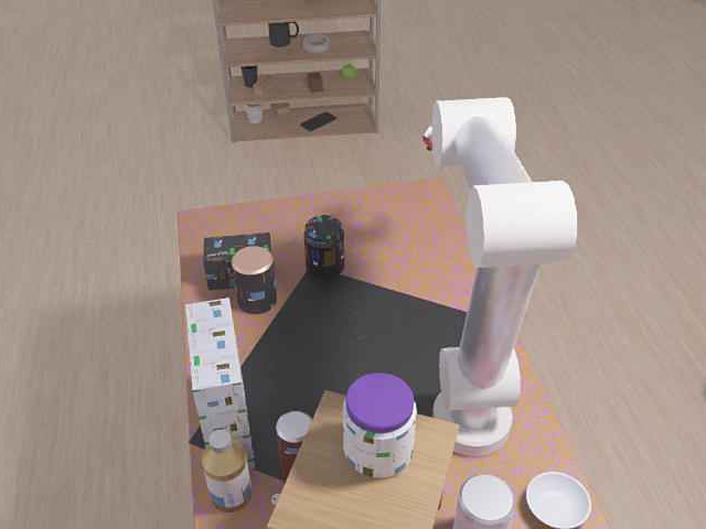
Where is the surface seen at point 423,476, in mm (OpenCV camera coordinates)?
(87, 266, 980)

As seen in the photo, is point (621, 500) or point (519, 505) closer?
point (519, 505)

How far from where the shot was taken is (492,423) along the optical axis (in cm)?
121.1

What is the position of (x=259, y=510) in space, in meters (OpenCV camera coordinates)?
(-0.137, 0.362, 1.140)

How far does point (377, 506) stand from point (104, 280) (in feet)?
6.064

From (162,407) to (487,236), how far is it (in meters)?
1.568

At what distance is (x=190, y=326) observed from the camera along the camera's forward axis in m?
1.122

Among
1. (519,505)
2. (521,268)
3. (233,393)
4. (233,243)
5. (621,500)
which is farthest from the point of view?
(621,500)

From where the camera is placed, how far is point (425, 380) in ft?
4.318

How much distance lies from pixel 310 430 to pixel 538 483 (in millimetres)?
365

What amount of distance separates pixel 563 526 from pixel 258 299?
627mm

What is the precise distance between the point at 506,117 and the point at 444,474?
0.485 metres

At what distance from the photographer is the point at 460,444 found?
1192 millimetres

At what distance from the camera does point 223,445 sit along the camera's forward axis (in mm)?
1055

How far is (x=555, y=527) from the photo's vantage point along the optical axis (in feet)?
3.594

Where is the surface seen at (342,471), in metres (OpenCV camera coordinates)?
(-0.013, 0.261, 0.985)

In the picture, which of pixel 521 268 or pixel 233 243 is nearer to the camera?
pixel 521 268

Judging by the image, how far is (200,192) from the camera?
9.564 feet

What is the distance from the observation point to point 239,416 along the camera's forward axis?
109.8cm

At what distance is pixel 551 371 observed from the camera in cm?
227.9

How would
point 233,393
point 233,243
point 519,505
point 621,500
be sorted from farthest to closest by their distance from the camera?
point 621,500, point 233,243, point 519,505, point 233,393

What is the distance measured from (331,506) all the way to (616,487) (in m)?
1.291
